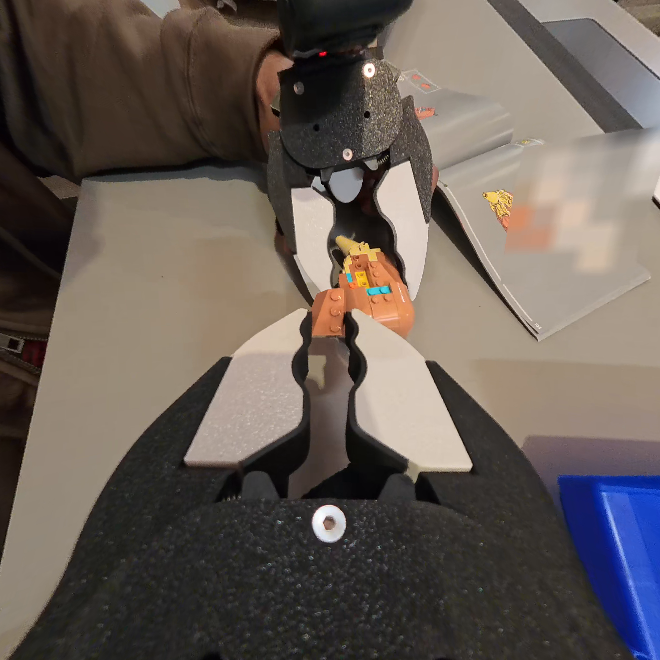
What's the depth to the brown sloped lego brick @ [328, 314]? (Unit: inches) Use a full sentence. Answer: From the viewpoint of this photo, the brown sloped lego brick @ [328, 314] is 5.5 in away.
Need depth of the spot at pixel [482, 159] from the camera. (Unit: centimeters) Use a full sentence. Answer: Measured from the camera, the spot at pixel [482, 159] is 25.8 cm away.
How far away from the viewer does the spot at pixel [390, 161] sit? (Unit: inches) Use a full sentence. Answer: In camera coordinates, the spot at pixel [390, 161] has a depth of 6.8 in.
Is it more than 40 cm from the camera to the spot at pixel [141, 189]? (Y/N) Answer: N
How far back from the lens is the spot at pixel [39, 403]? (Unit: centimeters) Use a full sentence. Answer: The spot at pixel [39, 403] sits 19.5 cm from the camera.
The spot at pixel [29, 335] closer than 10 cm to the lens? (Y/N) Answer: N
